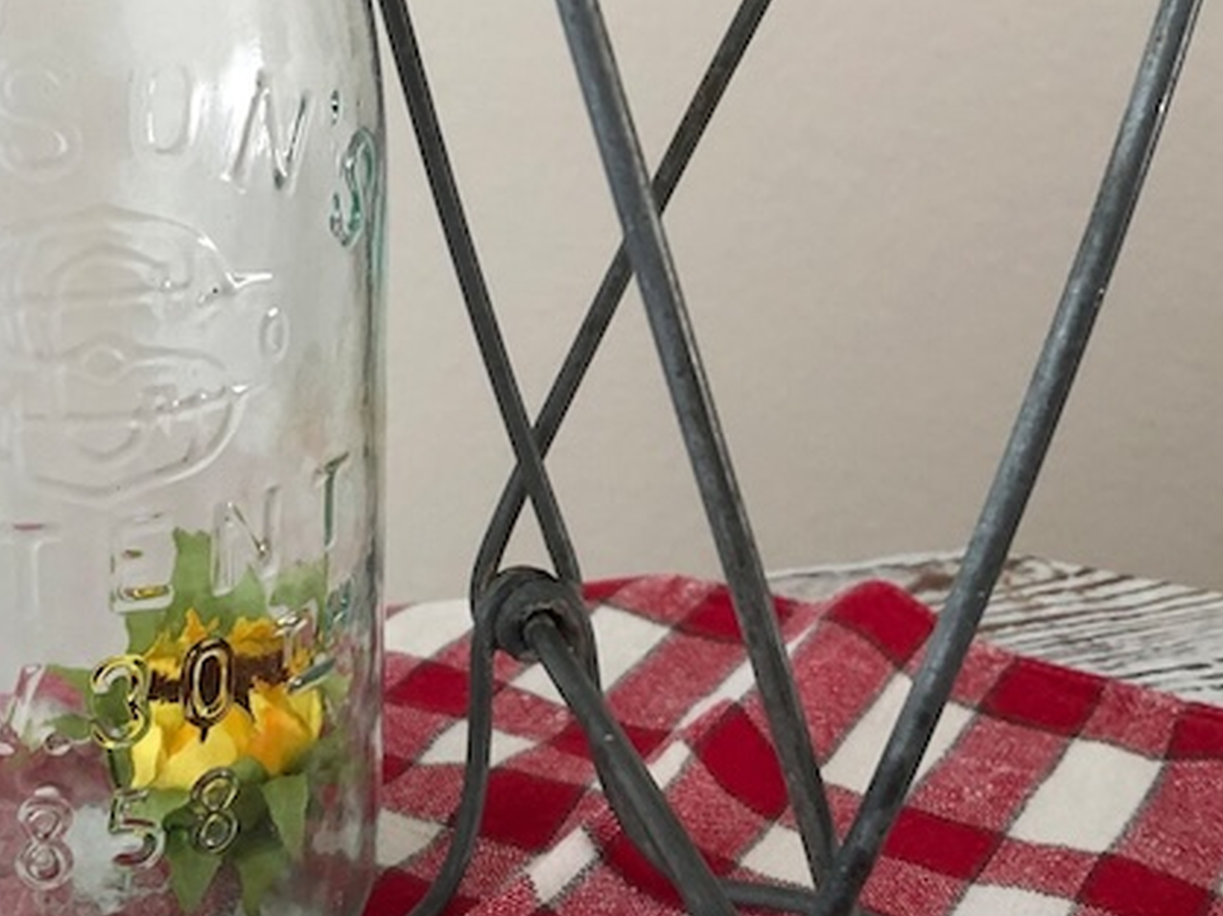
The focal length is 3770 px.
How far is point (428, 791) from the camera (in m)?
0.605
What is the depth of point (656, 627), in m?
0.659
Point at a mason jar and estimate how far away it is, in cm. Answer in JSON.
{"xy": [36, 358], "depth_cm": 51.9}
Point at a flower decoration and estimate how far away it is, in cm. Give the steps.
Pixel: (215, 724)
Edges: (194, 908), (209, 539)
Apparent span = √((209 - 194)² + (908 - 539)²) = 369 px
True span ≈ 5.1 cm
Distance from the camera = focal length × true span / apparent span = 3770 × 5.1 / 369 = 52.1 cm
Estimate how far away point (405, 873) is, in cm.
57.8
